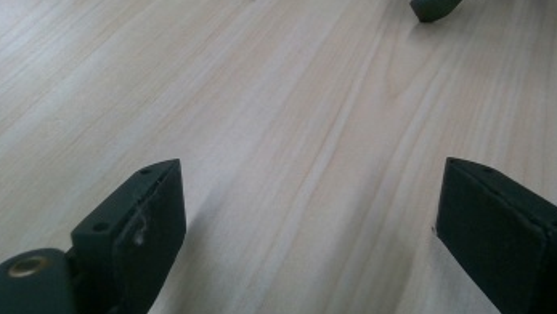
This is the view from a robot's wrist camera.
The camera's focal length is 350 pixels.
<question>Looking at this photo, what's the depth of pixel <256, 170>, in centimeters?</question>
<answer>12.4 cm</answer>
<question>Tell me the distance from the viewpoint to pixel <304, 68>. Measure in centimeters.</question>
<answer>14.8 cm</answer>
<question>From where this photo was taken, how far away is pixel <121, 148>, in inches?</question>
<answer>5.0 in</answer>
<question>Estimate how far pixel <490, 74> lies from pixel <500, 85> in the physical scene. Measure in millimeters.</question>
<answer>7 mm</answer>
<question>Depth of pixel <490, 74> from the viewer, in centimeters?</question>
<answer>15.1 cm</answer>
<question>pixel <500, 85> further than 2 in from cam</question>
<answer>yep</answer>
